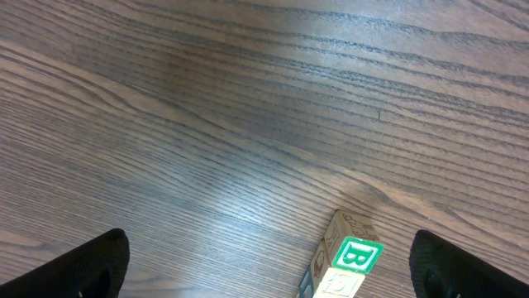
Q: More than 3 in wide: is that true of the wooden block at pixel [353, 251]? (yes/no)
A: no
